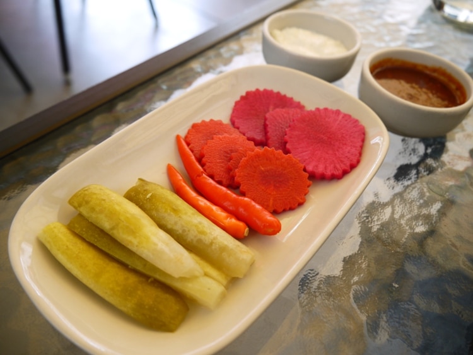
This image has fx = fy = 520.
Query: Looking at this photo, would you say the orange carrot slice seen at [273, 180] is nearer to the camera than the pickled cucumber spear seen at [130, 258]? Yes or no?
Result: No
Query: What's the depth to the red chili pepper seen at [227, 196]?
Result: 0.304 meters
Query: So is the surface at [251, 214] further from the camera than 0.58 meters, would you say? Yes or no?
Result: No
